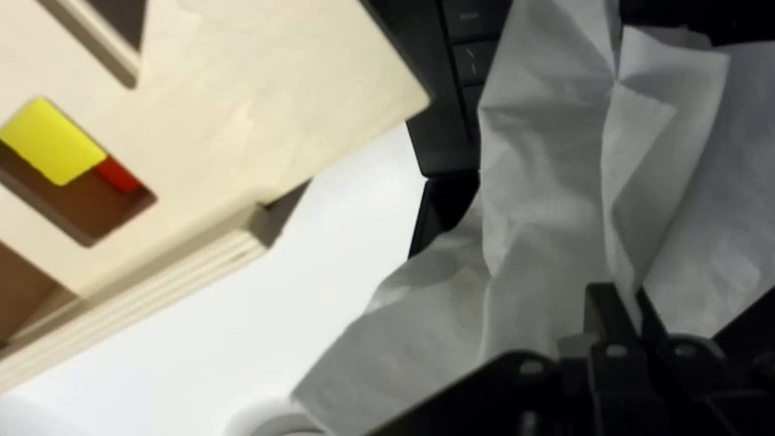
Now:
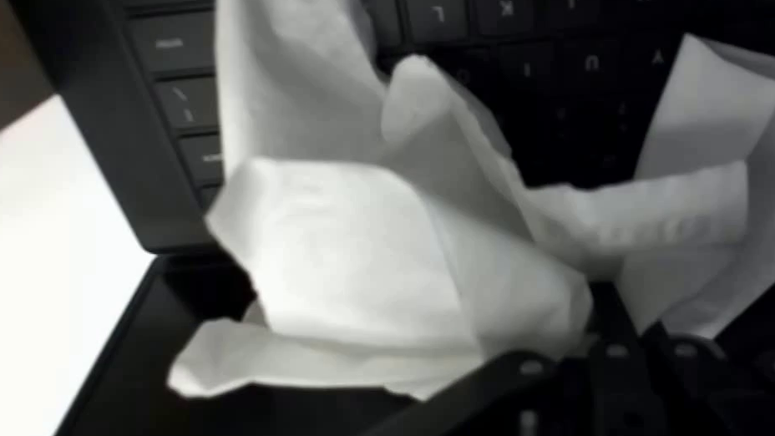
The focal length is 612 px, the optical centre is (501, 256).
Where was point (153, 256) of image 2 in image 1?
[426, 180]
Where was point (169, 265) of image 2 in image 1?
[433, 187]
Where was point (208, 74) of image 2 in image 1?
[492, 41]
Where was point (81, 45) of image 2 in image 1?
[407, 20]
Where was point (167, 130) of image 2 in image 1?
[455, 81]
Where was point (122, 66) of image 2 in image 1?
[432, 34]
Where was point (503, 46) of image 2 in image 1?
[718, 5]
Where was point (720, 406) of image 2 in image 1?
on the gripper
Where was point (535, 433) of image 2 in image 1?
on the gripper
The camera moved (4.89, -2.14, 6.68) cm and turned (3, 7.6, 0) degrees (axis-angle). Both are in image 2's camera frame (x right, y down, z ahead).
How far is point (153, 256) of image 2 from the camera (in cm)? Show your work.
In image 1: (426, 180)
Lens distortion: small
With the camera's turn undone = (426, 180) rotated by (-3, -7.6, 0) degrees = (342, 211)
Disparity in x = 342 - 153 = 189 px
Pixels from centre = 342 - 501 = -159 px
Depth = (focal length * move right - pixels from centre * move ahead) / disparity = (612 * 4.89 - (-159) * 6.68) / 189 = (2992.68 - (-1062.12)) / 189 = 4054.8 / 189 = 21.5 cm
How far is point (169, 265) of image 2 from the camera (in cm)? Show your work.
In image 1: (433, 187)
Lens distortion: small
With the camera's turn undone = (433, 187) rotated by (-3, -7.6, 0) degrees = (350, 218)
Disparity in x = 350 - 169 = 181 px
Pixels from centre = 350 - 501 = -151 px
Depth = (focal length * move right - pixels from centre * move ahead) / disparity = (612 * 4.89 - (-151) * 6.68) / 181 = (2992.68 - (-1008.68)) / 181 = 4001.36 / 181 = 22.1 cm
